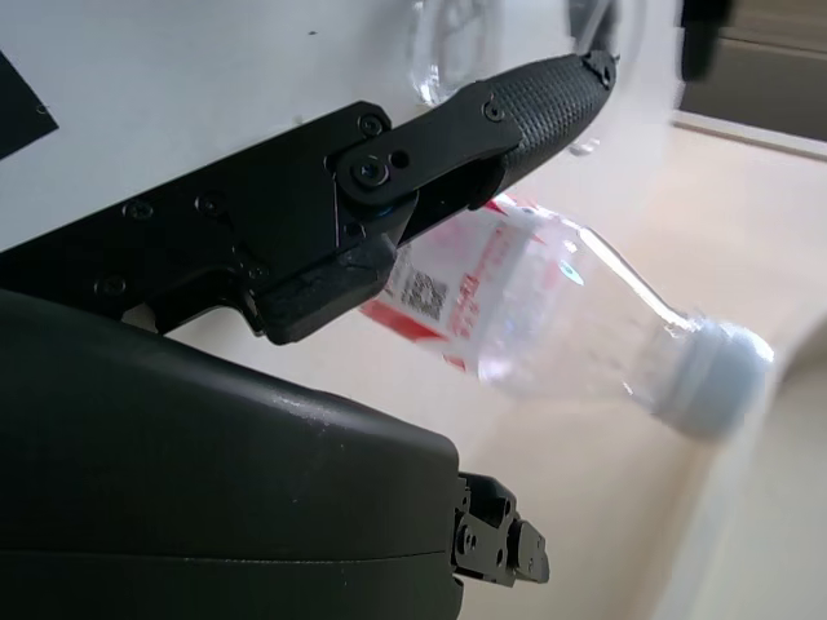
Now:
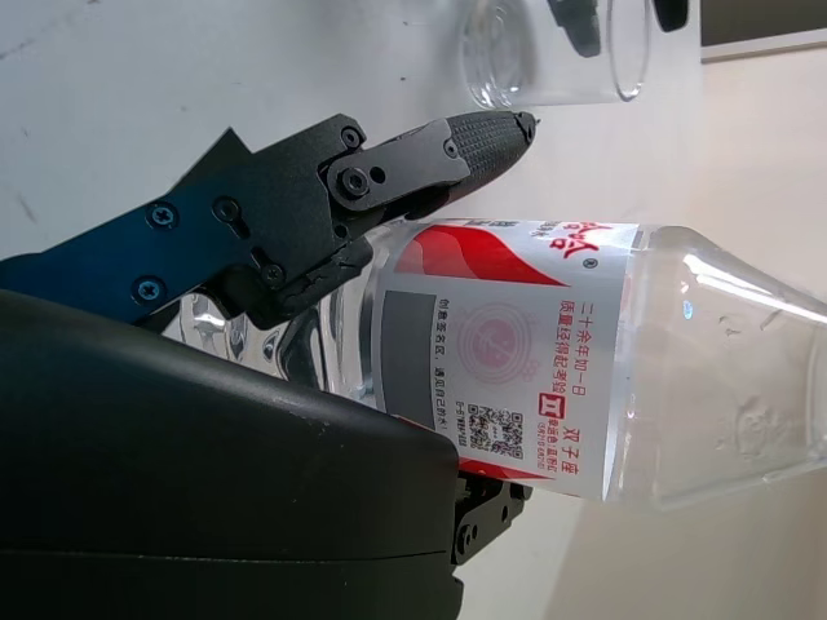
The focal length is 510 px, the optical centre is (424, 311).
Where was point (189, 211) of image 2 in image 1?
on the gripper
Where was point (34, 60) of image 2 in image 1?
out of view
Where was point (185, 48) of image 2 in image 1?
out of view
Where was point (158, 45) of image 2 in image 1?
out of view
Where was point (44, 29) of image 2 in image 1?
out of view
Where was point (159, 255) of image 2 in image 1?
moved
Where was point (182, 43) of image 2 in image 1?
out of view
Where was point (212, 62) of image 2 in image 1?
out of view
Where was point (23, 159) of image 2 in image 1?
out of view
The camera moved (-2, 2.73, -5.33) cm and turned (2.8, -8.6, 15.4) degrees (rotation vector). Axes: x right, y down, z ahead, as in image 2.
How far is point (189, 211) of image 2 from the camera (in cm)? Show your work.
In image 1: it moves with the camera, so can't triangulate
Estimated depth ≈ 7.3 cm
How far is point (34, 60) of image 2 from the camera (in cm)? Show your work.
In image 1: out of view, so can't triangulate
Estimated depth ≈ 13.2 cm
